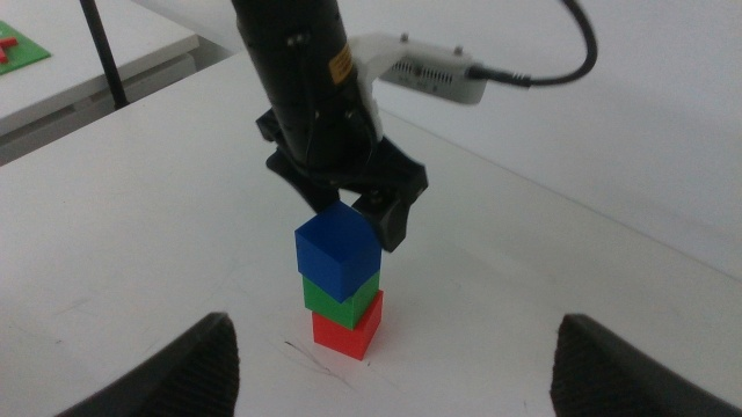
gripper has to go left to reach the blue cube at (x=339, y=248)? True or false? True
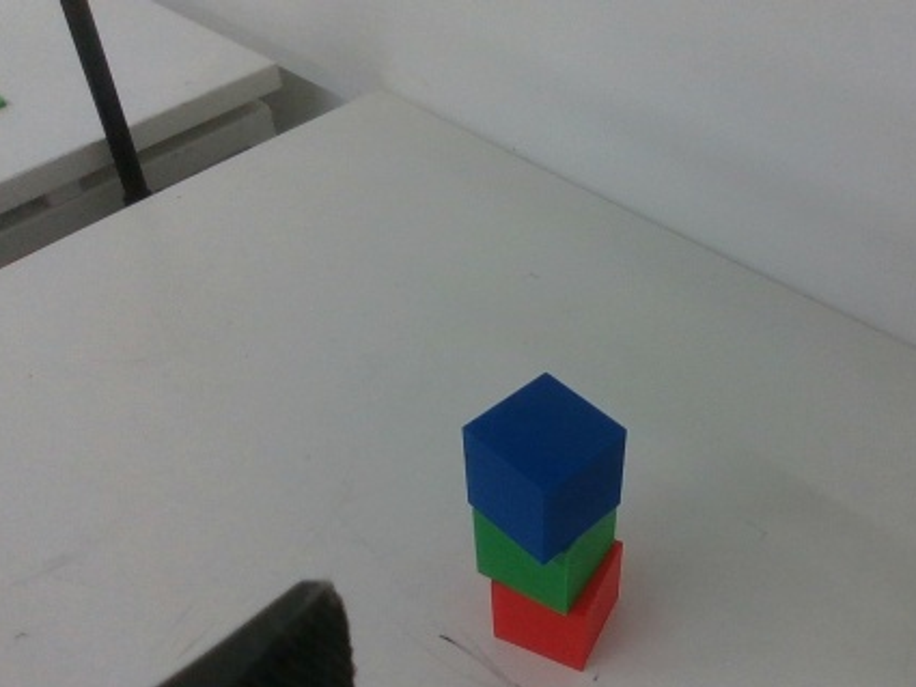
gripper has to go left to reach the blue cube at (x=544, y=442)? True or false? True
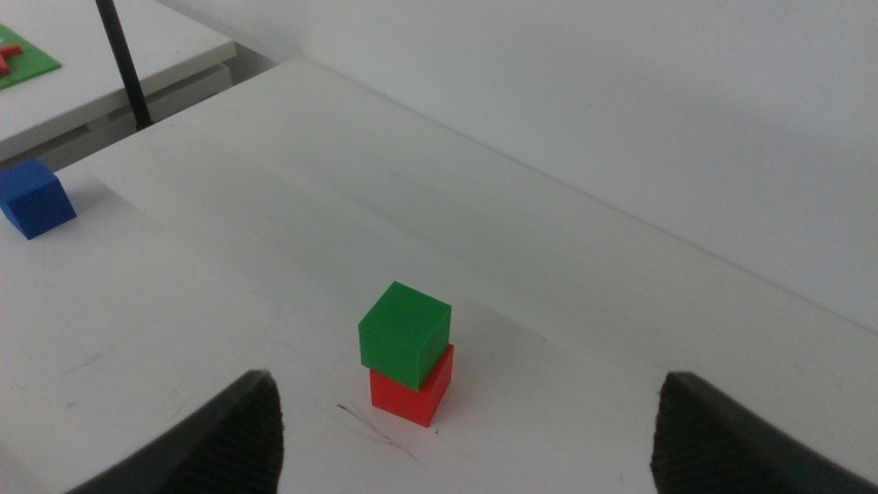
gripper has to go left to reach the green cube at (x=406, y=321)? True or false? True
